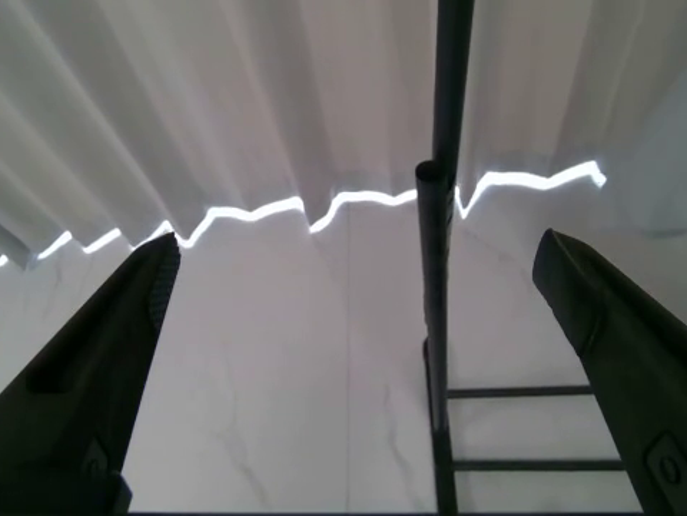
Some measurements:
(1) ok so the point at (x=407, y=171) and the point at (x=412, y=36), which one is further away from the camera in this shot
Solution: The point at (x=407, y=171).
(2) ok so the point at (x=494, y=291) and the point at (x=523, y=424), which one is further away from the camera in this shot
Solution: The point at (x=494, y=291).
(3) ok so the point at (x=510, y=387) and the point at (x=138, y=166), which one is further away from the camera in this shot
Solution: The point at (x=138, y=166).
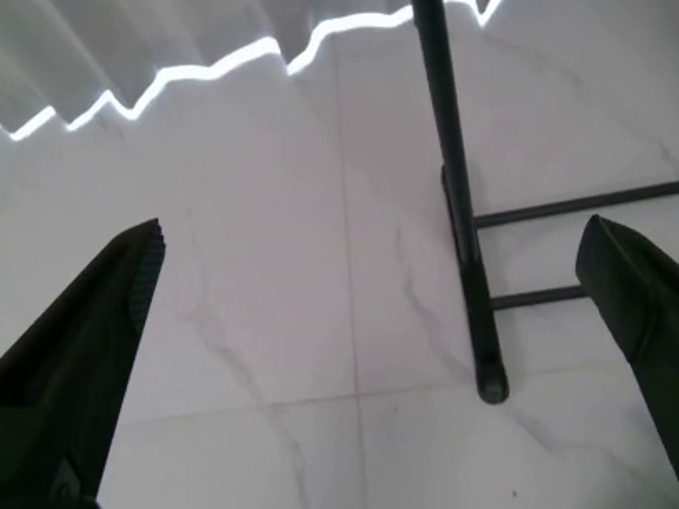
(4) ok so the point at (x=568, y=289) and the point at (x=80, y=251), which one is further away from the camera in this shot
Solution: The point at (x=80, y=251).
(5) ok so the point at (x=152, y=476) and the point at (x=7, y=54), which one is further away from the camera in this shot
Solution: The point at (x=7, y=54).
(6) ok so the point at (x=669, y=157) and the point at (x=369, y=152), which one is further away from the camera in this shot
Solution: The point at (x=369, y=152).
